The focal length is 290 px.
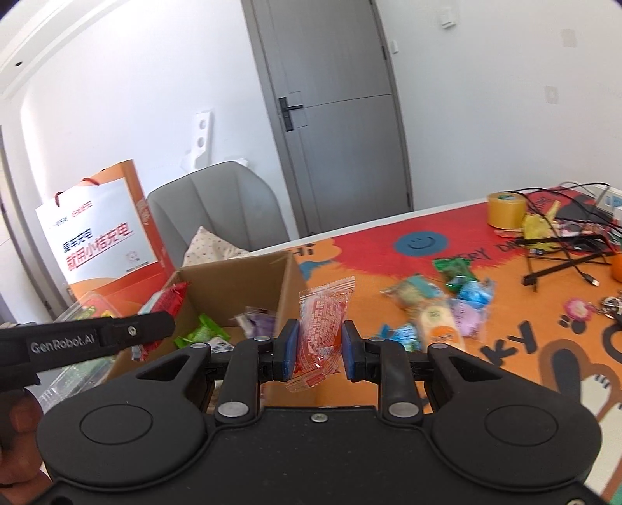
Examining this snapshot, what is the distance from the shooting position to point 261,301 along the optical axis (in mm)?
355

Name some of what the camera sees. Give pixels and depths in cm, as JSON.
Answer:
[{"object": "tape roll", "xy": [505, 210], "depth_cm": 43.7}, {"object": "tabletop", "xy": [505, 350], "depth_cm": 24.8}]

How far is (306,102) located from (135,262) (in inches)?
65.04

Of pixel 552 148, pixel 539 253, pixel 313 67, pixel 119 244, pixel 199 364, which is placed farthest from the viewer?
pixel 313 67

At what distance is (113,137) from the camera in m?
1.592

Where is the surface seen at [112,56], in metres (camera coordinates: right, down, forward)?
(-1.506, -1.459, 1.308)

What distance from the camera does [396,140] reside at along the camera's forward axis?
188.3cm

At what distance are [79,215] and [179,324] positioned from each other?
0.294 m

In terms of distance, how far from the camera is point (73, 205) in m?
0.360

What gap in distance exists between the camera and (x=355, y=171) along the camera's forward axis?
1.963 meters

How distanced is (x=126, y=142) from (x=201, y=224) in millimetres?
1394

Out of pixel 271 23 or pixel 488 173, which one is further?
pixel 271 23

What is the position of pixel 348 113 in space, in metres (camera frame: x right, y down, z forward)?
(0.191, -0.958, 1.778)

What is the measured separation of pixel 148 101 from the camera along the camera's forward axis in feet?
5.066

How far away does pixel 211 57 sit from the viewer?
4.886 feet

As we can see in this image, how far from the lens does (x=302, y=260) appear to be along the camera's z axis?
525 mm

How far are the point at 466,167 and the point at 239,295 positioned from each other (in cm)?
126.1

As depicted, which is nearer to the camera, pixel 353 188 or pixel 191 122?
pixel 191 122
